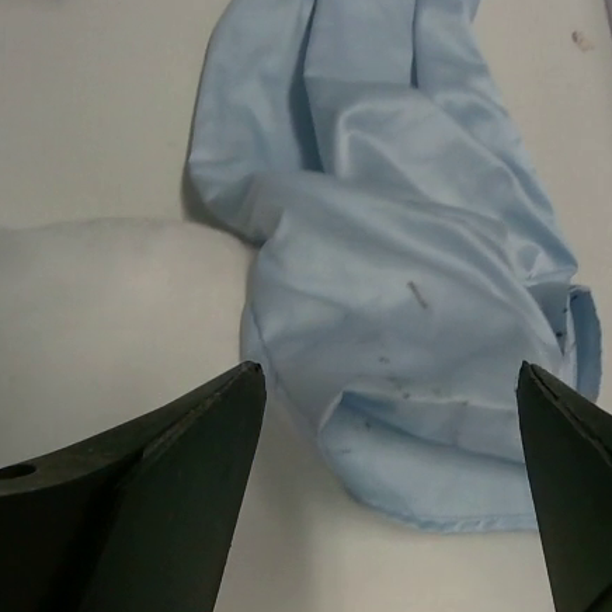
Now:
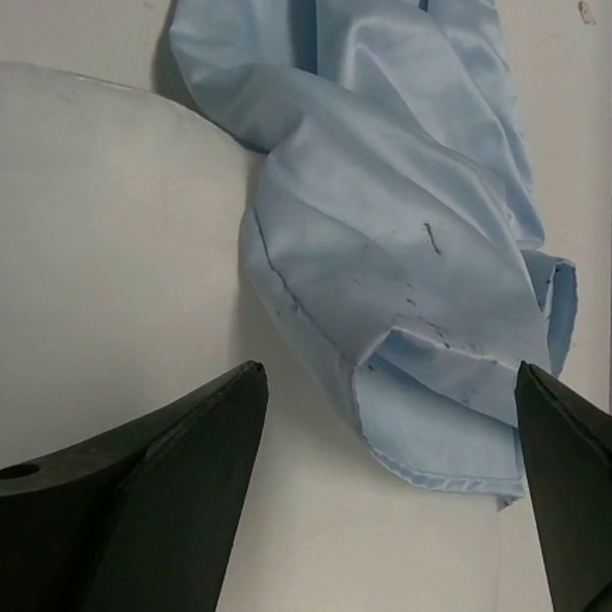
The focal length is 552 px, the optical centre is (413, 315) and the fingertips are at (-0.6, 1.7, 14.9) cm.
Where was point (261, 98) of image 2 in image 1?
[257, 202]
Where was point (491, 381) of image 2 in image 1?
[471, 420]
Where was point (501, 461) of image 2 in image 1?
[515, 496]
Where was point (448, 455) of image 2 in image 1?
[456, 498]
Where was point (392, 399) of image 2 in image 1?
[391, 451]
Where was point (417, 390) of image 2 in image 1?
[414, 440]
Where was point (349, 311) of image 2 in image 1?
[314, 379]
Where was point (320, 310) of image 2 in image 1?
[292, 383]
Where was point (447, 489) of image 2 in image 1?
[460, 530]
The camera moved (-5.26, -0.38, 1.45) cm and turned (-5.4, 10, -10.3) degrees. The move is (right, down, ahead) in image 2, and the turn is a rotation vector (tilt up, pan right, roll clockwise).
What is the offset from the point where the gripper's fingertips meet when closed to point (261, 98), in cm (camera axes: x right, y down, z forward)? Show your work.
Match in image 1: (257, 202)
Lens distortion: small
With the camera's turn undone = (257, 202) rotated by (5.4, -10, 10.3) degrees = (171, 99)
Disparity in x = 171 - 261 = -90 px
Pixels from centre = 171 - 413 = -242 px
Depth = (focal length × move right - pixels from centre × move ahead) / disparity = (552 × (-5.26) - (-242) × 1.45) / (-90) = (-2903.52 - (-350.9)) / (-90) = -2552.62 / (-90) = 28.4 cm
Right of the camera = (x - centre x) × depth / focal length = (261 - 413) × 28.4 / 552 = -7.8 cm
Down from the camera = (y - centre y) × depth / focal length = (98 - 315) × 28.4 / 552 = -11.2 cm
Offset = (right, down, depth) - fingertips = (-7.8, -11.2, 28.4) - (-0.6, 1.7, 14.9) = (-7.2, -12.9, 13.5) cm
Would the fingertips close on that exact spot? no
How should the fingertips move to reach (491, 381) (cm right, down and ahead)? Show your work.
Match in image 1: (471, 420)
Lens distortion: small
With the camera's turn undone = (471, 420) rotated by (5.4, -10, 10.3) degrees = (360, 367)
Disparity in x = 360 - 491 = -131 px
Pixels from centre = 360 - 413 = -53 px
Depth = (focal length × move right - pixels from centre × move ahead) / disparity = (552 × (-5.26) - (-53) × 1.45) / (-131) = (-2903.52 - (-76.85)) / (-131) = -2826.67 / (-131) = 21.6 cm
Right of the camera = (x - centre x) × depth / focal length = (491 - 413) × 21.6 / 552 = 3.1 cm
Down from the camera = (y - centre y) × depth / focal length = (381 - 315) × 21.6 / 552 = 2.6 cm
Offset = (right, down, depth) - fingertips = (3.1, 2.6, 21.6) - (-0.6, 1.7, 14.9) = (3.7, 0.9, 6.7) cm
Would the fingertips close on that exact spot? no
